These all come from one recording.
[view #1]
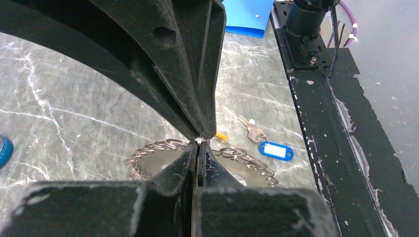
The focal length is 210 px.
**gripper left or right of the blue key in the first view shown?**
Left.

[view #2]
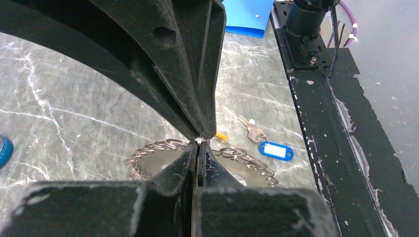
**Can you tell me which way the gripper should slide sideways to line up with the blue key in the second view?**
Right.

